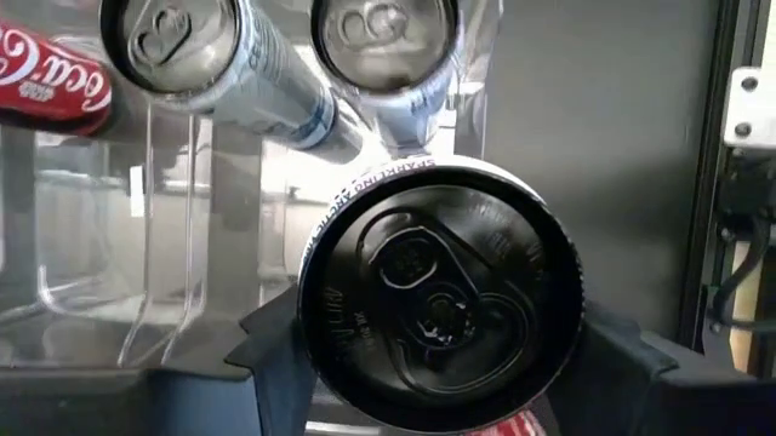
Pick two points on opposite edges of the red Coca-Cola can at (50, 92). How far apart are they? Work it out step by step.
Actual size ~ 5.9 cm
Endpoints: (45, 129), (58, 45)
Size in pixels = sqrt((58 - 45)**2 + (129 - 45)**2) = 85 px
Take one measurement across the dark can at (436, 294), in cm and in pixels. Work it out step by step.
Actual size ~ 5.5 cm
Endpoints: (300, 294), (582, 294)
Size in pixels = 582 - 300 = 282 px
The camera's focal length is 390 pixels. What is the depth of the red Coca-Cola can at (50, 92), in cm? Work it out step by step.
Depth = focal length * actual size / size in pixels = 390 * 5.9 / 85 = 27.1 cm
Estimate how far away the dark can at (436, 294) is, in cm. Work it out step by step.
Depth = focal length * actual size / size in pixels = 390 * 5.5 / 282 = 7.6 cm
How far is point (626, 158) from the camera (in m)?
0.29
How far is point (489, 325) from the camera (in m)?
0.08
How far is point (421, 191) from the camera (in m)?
0.08
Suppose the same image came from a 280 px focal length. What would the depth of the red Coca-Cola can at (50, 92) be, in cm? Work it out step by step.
Depth = focal length * actual size / size in pixels = 280 * 5.9 / 85 = 19.4 cm
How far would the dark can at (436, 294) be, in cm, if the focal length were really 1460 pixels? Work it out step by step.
Depth = focal length * actual size / size in pixels = 1460 * 5.5 / 282 = 28.5 cm
